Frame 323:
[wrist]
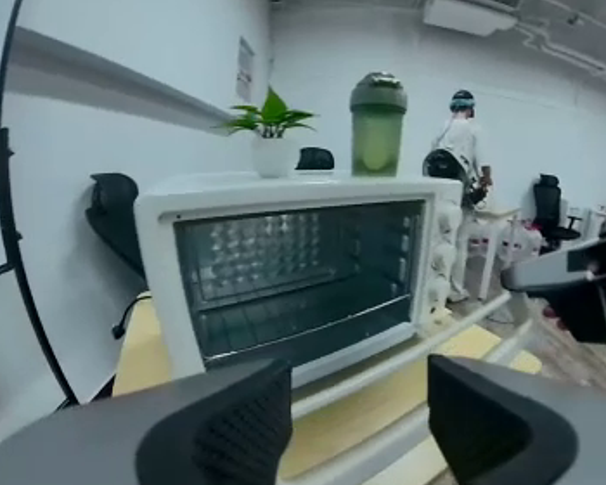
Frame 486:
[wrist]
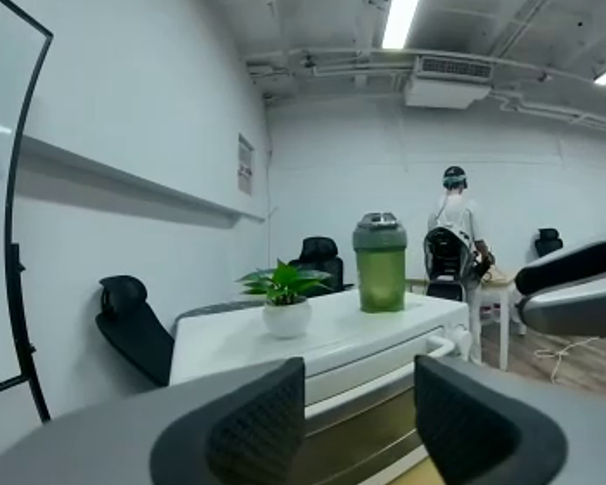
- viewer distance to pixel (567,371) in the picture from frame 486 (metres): 1.27
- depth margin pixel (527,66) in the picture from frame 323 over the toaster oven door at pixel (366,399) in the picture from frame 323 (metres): 1.97
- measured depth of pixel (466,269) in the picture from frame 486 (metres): 1.59
